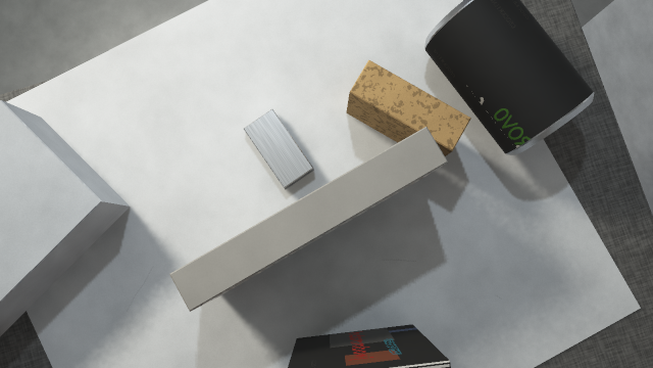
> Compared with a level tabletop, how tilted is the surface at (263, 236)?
approx. 0 deg
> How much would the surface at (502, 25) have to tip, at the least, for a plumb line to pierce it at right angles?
approx. 1 deg
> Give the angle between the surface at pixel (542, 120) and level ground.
approx. 27 deg
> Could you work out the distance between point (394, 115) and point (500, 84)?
approx. 3.0 inches
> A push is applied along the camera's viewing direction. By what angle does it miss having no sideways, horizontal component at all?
approx. 6 deg
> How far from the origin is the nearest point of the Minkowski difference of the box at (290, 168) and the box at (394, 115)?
approx. 1.9 inches
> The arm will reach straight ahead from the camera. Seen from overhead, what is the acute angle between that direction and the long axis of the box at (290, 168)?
approx. 34 deg
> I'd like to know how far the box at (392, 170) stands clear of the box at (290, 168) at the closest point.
approx. 0.8 inches
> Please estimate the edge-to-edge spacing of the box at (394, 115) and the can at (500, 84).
approx. 0.6 inches
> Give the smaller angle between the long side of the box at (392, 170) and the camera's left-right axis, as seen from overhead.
approx. 30 deg
